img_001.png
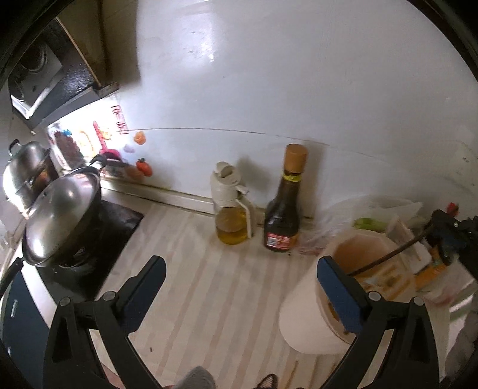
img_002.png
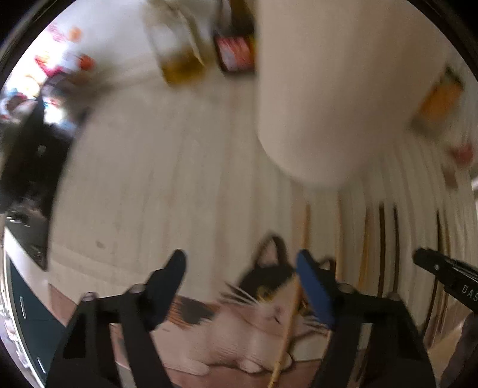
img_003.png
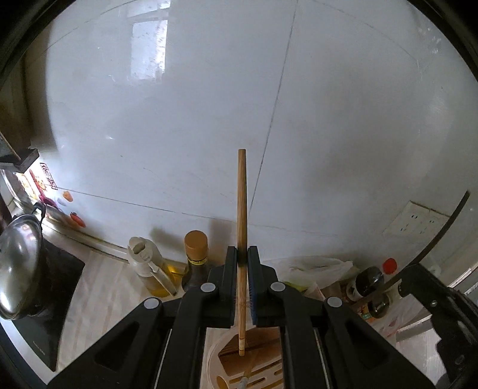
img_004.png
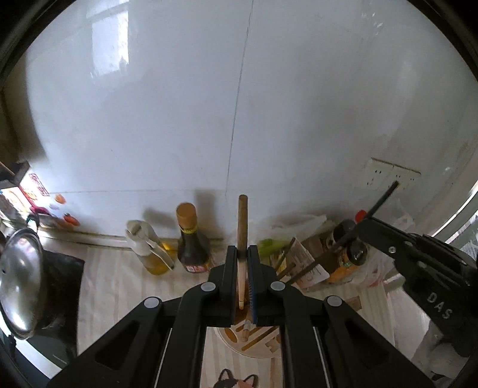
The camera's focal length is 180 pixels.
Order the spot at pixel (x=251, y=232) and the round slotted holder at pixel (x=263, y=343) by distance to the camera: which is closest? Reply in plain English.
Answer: The round slotted holder at pixel (x=263, y=343) is the nearer one.
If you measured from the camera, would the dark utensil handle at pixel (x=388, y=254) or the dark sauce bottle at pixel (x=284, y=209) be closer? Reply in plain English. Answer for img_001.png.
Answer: The dark utensil handle is closest.
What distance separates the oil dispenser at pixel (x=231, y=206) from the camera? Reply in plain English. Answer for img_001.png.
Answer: 289 millimeters or so.
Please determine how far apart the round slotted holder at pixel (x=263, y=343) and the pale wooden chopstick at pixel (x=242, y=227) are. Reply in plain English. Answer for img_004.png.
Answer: Straight line: 174 millimeters.
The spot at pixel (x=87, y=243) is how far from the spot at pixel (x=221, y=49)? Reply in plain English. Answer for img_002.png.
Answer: Roughly 327 millimeters.
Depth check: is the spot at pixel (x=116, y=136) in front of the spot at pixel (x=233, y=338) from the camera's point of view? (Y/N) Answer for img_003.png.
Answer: N
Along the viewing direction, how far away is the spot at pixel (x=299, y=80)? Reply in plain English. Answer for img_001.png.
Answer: Approximately 191 millimeters.
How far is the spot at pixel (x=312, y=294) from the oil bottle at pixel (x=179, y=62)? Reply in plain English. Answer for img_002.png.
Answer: Best guess: 313 millimeters.
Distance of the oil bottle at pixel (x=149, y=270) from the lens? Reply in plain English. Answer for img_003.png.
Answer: Maybe 248 millimeters.
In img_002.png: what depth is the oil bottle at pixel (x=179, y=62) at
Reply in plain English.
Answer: 204 millimeters, roughly.
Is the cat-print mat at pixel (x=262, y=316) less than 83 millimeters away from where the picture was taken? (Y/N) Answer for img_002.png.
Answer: N
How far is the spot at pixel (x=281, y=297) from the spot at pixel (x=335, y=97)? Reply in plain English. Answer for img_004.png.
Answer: Roughly 265 millimeters.
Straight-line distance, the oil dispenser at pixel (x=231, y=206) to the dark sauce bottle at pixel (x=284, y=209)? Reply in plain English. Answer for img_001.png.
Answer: 82 millimeters
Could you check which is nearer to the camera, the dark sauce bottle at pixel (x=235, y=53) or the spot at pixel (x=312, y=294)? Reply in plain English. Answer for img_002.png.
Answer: Closer: the spot at pixel (x=312, y=294)
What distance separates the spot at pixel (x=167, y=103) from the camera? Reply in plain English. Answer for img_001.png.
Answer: Estimated at 262 millimeters.
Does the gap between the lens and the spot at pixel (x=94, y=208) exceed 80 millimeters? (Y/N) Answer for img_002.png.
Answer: Y
